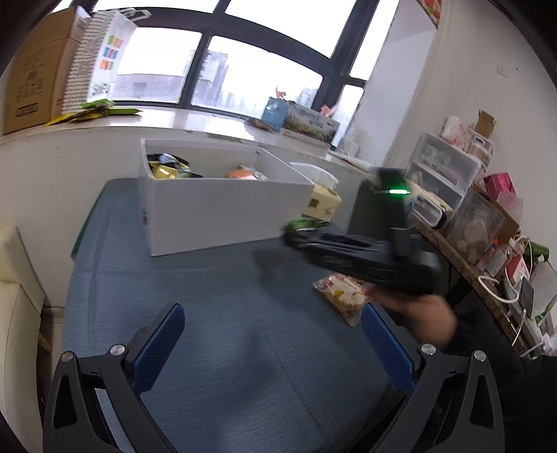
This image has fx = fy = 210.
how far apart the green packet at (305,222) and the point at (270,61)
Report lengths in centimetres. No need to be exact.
104 centimetres
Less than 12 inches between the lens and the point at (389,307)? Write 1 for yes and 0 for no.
1
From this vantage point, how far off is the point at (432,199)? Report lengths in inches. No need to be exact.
25 inches
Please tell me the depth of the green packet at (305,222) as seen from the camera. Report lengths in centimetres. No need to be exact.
27 centimetres
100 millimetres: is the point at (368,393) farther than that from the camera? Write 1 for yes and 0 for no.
1
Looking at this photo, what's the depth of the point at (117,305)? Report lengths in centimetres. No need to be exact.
19 centimetres
